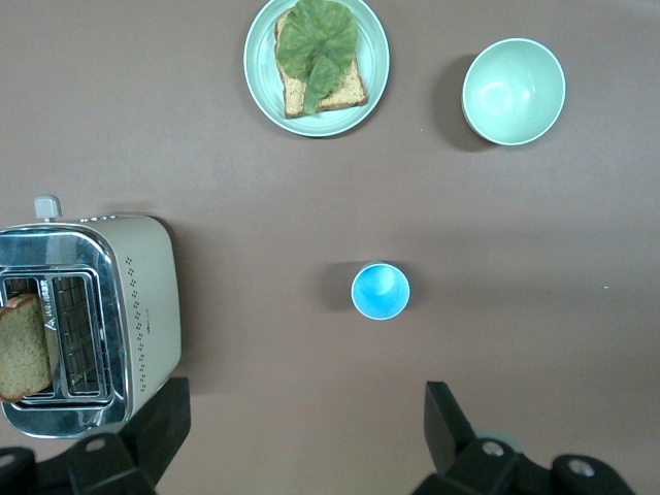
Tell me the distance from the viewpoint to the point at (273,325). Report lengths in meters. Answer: About 0.63m.
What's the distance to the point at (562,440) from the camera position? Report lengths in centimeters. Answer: About 66cm.
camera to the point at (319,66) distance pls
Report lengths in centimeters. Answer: About 53cm.
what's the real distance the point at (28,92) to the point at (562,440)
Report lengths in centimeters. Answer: About 99cm.
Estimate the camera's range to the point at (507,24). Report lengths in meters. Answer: About 0.56m.
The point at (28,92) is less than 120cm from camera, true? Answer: Yes.
